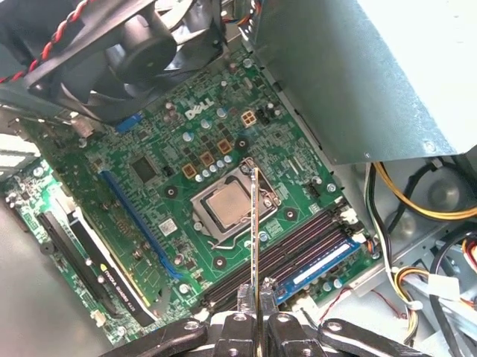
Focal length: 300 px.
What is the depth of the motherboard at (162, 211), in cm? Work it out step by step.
Real size ≈ 25.2 cm
Opposite edges: (41, 250), (321, 161)
Size in pixels = √((321 − 41)² + (250 − 161)²) = 294 px
Distance = focal length × real size / size in pixels = 300 × 25.2 / 294 = 25.7 cm
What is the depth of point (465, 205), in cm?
27.7
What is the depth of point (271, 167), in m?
0.26
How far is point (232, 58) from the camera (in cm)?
25.7
